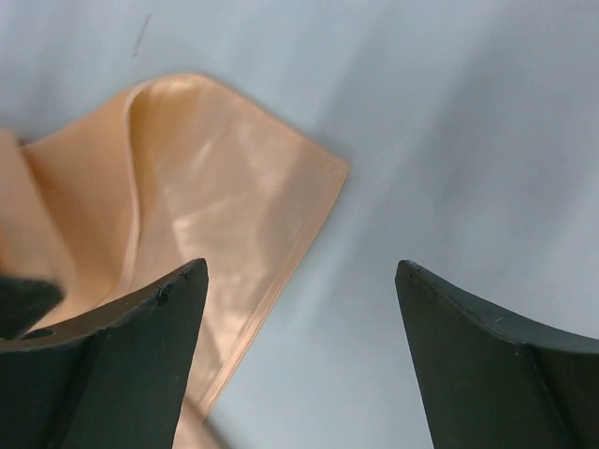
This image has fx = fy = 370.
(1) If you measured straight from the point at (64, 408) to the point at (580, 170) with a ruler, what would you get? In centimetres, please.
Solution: ~19.5 cm
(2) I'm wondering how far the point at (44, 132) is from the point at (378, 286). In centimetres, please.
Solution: ~24.2 cm
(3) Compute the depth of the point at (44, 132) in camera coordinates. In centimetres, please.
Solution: ~24.6 cm
